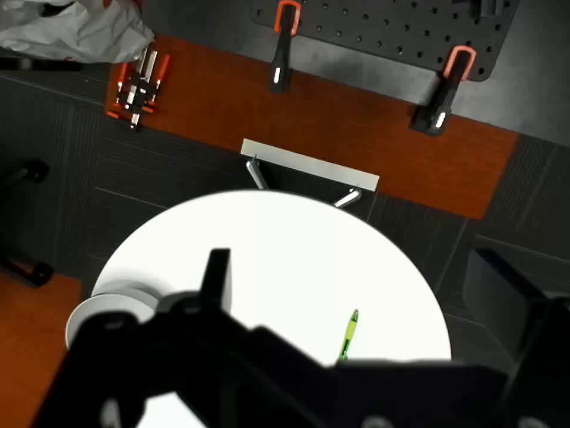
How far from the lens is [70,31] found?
969 millimetres

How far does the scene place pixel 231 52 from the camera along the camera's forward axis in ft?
1.952

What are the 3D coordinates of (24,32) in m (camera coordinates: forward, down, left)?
(0.986, -0.420, 0.603)

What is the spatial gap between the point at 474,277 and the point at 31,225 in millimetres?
1589

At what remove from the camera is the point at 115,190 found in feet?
4.583

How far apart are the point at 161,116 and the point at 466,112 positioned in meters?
1.015

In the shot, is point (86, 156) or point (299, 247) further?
point (86, 156)

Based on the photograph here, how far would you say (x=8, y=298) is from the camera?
1.510 meters

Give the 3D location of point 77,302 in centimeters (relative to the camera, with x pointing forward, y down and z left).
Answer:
(149.9, 31.2, 72.9)

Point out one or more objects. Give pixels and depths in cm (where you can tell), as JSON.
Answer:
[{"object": "bowl", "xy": [111, 307]}, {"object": "pen", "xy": [350, 336], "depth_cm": 68.9}, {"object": "black bench", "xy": [375, 71], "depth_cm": 58.1}]

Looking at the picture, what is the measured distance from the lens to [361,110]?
1.338m

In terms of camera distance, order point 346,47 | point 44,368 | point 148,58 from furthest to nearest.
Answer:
point 44,368
point 148,58
point 346,47

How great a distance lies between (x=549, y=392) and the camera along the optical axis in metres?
0.079

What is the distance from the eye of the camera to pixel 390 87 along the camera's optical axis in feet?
1.923

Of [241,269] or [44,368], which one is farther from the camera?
[44,368]

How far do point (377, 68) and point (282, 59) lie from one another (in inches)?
4.91

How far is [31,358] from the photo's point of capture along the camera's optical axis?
1.577m

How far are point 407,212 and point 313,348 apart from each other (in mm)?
840
